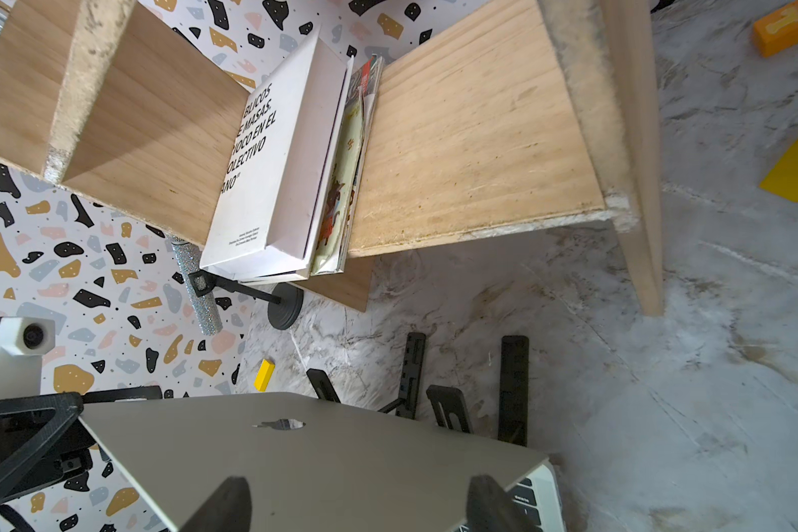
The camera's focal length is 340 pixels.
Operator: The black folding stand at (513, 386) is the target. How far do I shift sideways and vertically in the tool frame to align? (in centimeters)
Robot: Right 17.0 cm and down 16.6 cm.
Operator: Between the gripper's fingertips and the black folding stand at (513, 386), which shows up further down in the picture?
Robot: The gripper's fingertips.
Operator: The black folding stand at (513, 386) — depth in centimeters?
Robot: 38.5 cm.
